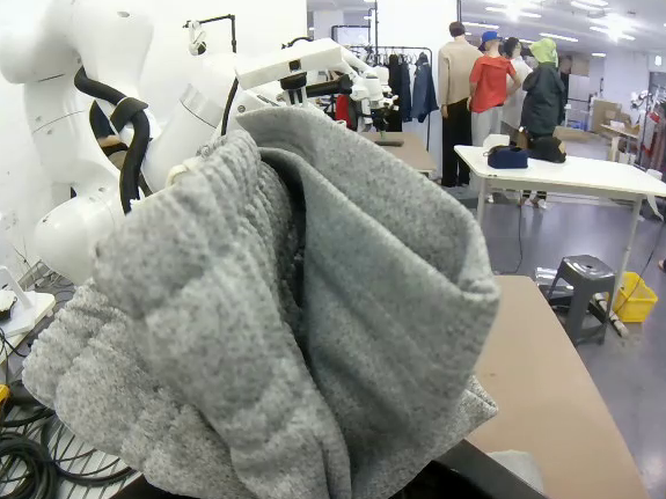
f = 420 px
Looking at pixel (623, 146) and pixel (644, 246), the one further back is pixel (623, 146).
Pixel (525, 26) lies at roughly 5.19 meters from the camera.
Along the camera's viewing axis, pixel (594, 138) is 5.43 meters out.
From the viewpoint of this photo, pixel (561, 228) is 3.26 meters away.
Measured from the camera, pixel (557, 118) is 3.40 meters away.
